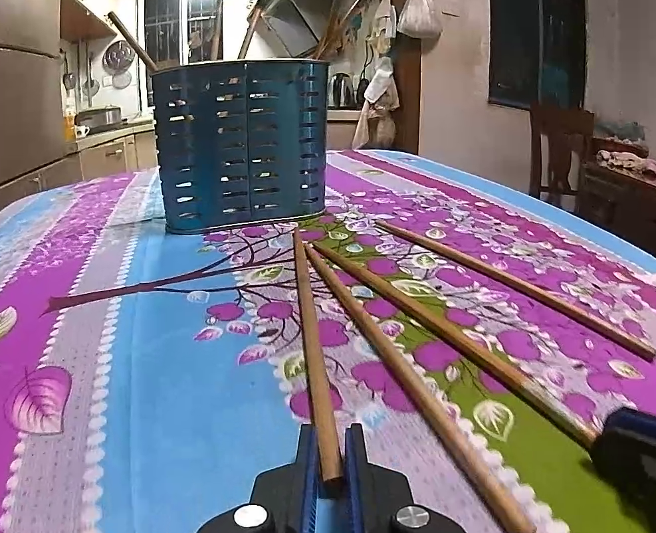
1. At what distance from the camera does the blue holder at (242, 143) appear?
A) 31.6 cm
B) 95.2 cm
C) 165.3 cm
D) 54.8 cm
A
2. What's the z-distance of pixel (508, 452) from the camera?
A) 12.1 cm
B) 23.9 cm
A
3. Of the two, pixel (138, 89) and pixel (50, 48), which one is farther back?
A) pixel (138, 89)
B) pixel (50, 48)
A
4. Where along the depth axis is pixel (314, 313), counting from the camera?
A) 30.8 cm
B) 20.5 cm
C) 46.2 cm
B
